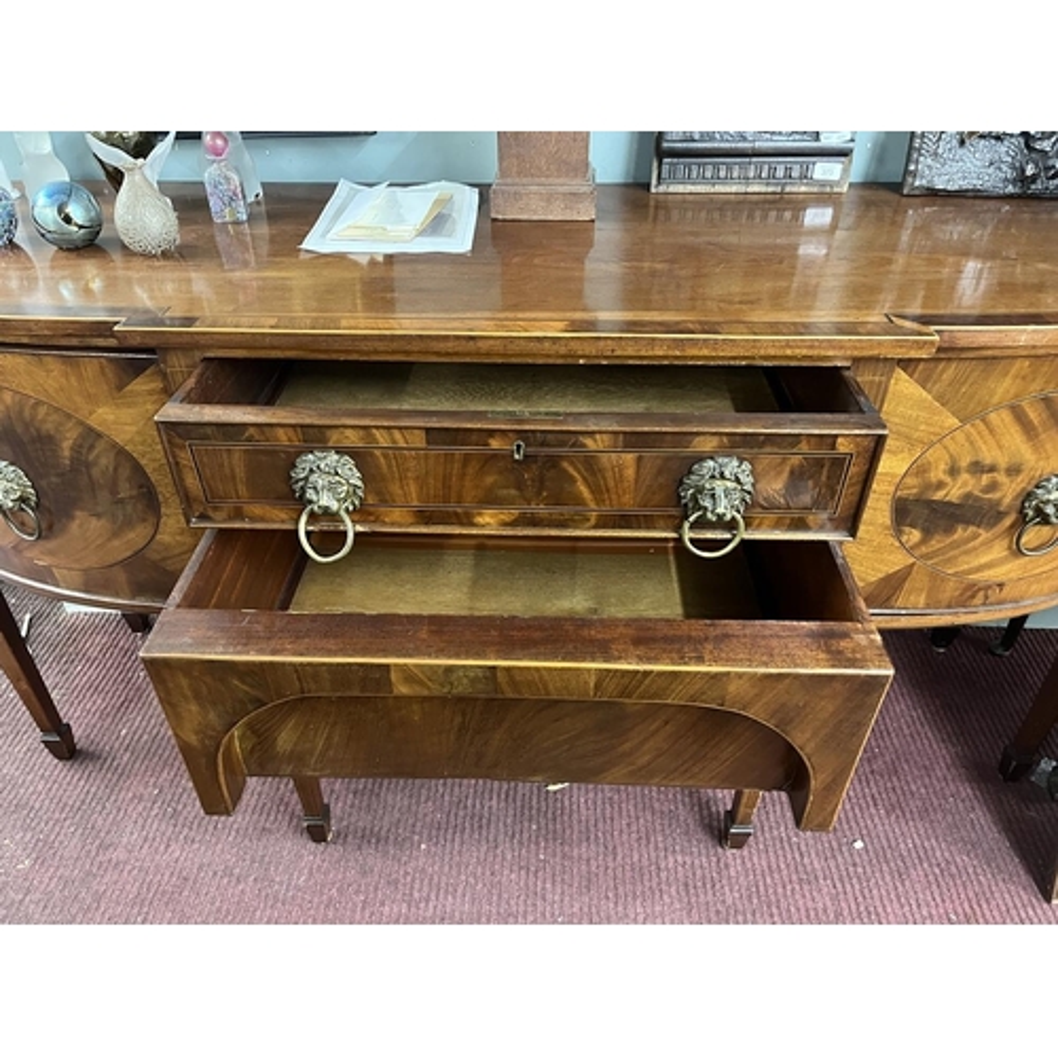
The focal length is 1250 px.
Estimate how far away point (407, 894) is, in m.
1.62
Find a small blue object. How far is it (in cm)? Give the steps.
Pixel: (66, 214)
Edges: (39, 191), (96, 238)
Size in pixels = sqrt((96 - 39)^2 + (238 - 191)^2) = 74 px
True size: about 8.2 cm
Depth = focal length * true size / size in pixels = 1250 * 8.2 / 74 = 138.5 cm
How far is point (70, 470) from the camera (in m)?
1.38
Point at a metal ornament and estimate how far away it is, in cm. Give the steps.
Pixel: (326, 496)
Edges: (324, 451), (331, 561)
Size in pixels = sqrt((331 - 324)^2 + (561 - 451)^2) = 110 px
True size: about 10.8 cm
Depth = focal length * true size / size in pixels = 1250 * 10.8 / 110 = 122.7 cm
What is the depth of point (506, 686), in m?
1.15
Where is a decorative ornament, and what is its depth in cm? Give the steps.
Pixel: (142, 197)
Edges: (123, 151), (157, 254)
Size in pixels = sqrt((157 - 123)^2 + (254 - 151)^2) = 108 px
True size: about 12.0 cm
Depth = focal length * true size / size in pixels = 1250 * 12.0 / 108 = 138.9 cm
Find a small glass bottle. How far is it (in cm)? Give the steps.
Pixel: (223, 180)
Edges: (210, 132), (231, 223)
Size in pixels = sqrt((231 - 210)^2 + (223 - 132)^2) = 93 px
True size: about 11.0 cm
Depth = focal length * true size / size in pixels = 1250 * 11.0 / 93 = 147.8 cm
